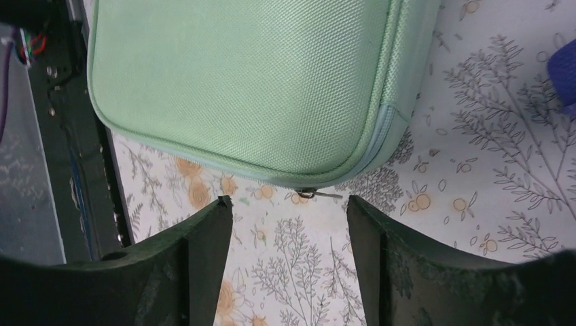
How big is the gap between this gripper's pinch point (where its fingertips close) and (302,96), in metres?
0.054

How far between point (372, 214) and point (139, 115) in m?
0.178

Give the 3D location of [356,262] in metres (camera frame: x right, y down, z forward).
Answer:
(0.029, 0.042, 0.128)

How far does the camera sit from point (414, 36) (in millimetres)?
150

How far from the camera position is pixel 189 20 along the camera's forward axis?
184mm

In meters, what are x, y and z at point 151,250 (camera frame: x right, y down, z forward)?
(-0.038, 0.023, 0.079)

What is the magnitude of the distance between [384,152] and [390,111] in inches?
1.04

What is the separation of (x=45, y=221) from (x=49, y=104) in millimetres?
169

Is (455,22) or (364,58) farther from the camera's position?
(455,22)

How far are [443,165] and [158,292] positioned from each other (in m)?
0.204

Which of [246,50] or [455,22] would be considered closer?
[246,50]

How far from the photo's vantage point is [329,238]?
251 mm

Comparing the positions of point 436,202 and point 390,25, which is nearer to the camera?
point 390,25

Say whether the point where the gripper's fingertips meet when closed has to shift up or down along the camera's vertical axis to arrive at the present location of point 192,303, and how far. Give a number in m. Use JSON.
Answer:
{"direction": "down", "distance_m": 0.024}

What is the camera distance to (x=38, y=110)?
0.418 metres

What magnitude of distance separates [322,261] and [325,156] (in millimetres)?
135

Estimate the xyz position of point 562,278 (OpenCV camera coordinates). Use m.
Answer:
(0.032, 0.013, 0.035)

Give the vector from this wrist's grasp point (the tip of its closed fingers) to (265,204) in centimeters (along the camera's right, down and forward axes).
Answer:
(-2.3, 1.8, 12.6)

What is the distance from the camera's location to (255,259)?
0.284 m

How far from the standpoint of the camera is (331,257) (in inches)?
9.88

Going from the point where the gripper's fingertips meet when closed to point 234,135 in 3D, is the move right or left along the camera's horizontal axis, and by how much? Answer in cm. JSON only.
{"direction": "left", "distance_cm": 3.2}

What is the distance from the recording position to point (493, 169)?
0.199 meters

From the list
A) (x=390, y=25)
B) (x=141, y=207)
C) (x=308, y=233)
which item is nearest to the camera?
(x=390, y=25)

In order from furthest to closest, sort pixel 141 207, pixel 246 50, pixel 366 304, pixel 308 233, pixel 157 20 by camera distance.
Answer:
1. pixel 141 207
2. pixel 308 233
3. pixel 157 20
4. pixel 246 50
5. pixel 366 304

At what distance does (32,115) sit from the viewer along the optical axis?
1.409ft

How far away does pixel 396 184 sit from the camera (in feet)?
0.742

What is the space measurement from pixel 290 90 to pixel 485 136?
14.3 cm
